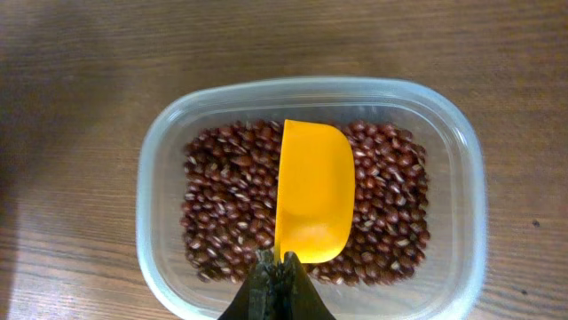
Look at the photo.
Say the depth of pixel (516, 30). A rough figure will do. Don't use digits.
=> one hundred eighty-six millimetres
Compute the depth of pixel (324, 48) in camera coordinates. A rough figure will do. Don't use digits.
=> two hundred ten millimetres
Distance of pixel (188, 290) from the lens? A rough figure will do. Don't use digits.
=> one hundred forty-nine millimetres
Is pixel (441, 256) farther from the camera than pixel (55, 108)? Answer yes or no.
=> no
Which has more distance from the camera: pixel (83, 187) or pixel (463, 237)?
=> pixel (83, 187)
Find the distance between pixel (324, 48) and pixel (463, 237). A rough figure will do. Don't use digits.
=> one hundred fifty-one millimetres
